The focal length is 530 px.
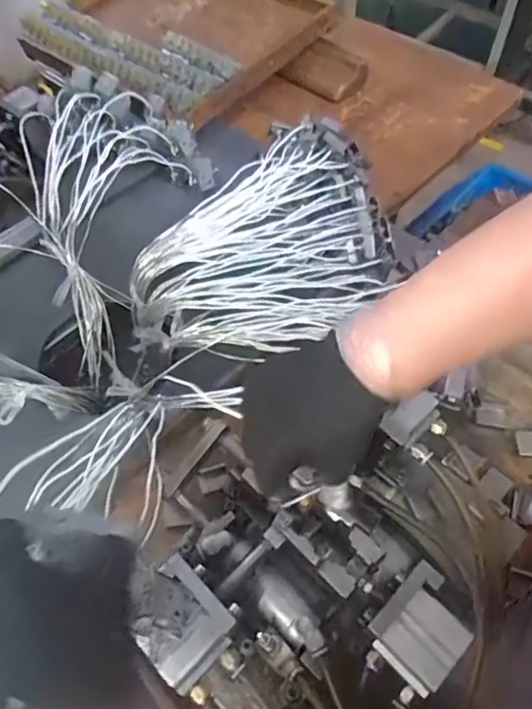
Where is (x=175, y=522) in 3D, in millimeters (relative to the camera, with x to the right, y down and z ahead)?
(-91, 167, 533)

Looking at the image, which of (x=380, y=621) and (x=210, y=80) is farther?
(x=210, y=80)

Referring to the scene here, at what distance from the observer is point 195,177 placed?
0.78 m

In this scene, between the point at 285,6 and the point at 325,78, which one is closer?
the point at 325,78

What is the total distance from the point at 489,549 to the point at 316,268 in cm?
34.2

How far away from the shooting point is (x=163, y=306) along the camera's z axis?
0.61 m

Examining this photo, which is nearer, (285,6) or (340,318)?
(340,318)

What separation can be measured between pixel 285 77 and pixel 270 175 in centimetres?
42.3

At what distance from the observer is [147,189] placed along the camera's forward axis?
0.81 m

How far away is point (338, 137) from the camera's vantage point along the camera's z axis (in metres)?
0.68

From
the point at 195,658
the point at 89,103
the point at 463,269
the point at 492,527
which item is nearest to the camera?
the point at 463,269

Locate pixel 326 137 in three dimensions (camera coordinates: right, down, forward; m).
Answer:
(0.076, -0.272, 0.671)

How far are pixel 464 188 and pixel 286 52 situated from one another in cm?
39.8

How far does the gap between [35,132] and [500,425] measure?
29.82 inches

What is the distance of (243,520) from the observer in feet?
1.67

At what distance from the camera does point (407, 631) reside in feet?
1.36

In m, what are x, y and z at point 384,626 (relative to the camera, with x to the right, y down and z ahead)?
(0.092, 0.210, 0.412)

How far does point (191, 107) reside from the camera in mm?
861

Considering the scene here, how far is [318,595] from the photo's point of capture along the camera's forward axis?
1.538 ft

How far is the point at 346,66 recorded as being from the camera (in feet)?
3.18

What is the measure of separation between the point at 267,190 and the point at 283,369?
0.24 meters

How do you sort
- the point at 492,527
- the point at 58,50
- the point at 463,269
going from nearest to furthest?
the point at 463,269
the point at 492,527
the point at 58,50

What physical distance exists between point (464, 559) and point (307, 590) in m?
0.15
